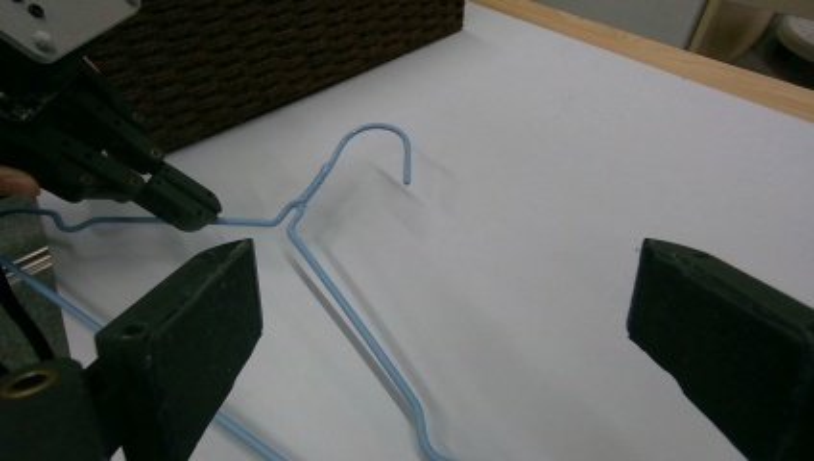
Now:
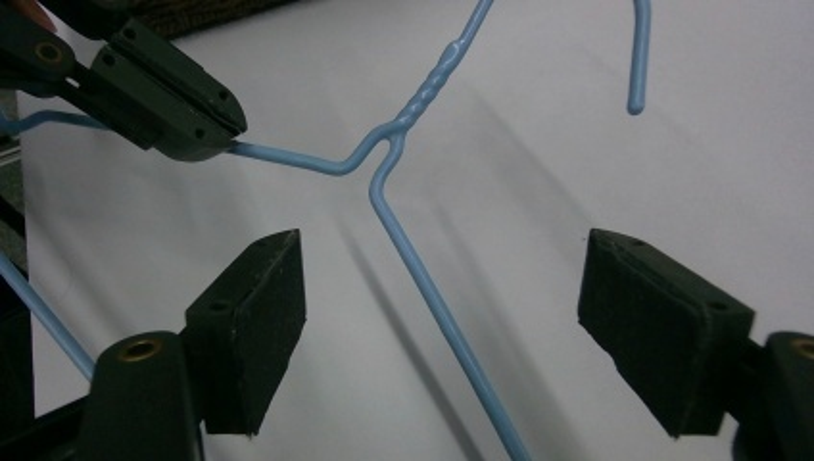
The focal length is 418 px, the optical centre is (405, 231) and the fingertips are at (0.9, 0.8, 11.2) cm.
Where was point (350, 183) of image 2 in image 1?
[278, 230]
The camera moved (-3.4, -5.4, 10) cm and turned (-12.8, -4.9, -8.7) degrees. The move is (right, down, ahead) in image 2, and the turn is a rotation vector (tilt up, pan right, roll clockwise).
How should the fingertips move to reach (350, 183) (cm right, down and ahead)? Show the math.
Match in image 1: (278, 230)
Lens distortion: small
With the camera's turn undone = (278, 230) rotated by (12.8, 4.9, 8.7) degrees = (322, 119)
Shift in y = 119 − 183 = -64 px
Pixels from centre = 119 − 231 = -112 px
Depth = (focal length × move down − pixels from centre × move ahead) / shift = (418 × (-5.4) − (-112) × 10) / (-64) = (-2257.2 − (-1120)) / (-64) = -1137.2 / (-64) = 17.8 cm
Right of the camera = (x − centre x) × depth / focal length = (350 − 405) × 17.8 / 418 = -2.3 cm
Down from the camera = (y − centre y) × depth / focal length = (183 − 231) × 17.8 / 418 = -2.0 cm
From the fingertips = (right, down, depth) − fingertips = (-2.3, -2.0, 17.8) − (0.9, 0.8, 11.2) = (-3.2, -2.8, 6.6) cm
Between the fingers? no
